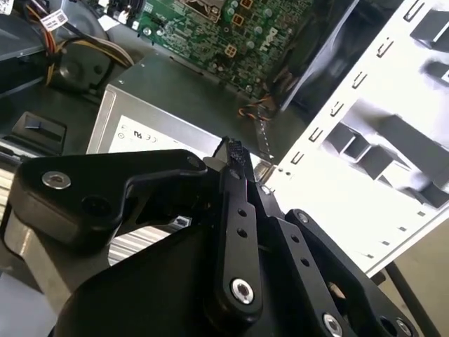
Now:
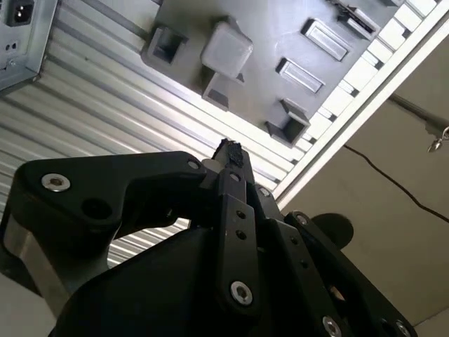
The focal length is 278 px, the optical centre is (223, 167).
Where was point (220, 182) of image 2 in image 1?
on the gripper
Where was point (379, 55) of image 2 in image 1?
out of view
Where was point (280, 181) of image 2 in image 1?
[408, 230]
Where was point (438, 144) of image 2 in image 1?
out of view
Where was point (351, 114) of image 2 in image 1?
out of view
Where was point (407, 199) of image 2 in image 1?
out of view
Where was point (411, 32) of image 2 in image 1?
out of view
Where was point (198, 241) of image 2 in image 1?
on the gripper
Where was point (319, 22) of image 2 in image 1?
out of view
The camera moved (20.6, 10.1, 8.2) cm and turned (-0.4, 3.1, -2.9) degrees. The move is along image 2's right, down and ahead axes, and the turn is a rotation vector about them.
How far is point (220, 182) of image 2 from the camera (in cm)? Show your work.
Same point in image 1: it moves with the camera, so can't triangulate
Depth ~ 11.0 cm
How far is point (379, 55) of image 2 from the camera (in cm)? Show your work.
Same point in image 1: out of view, so can't triangulate
Depth ~ 32.0 cm
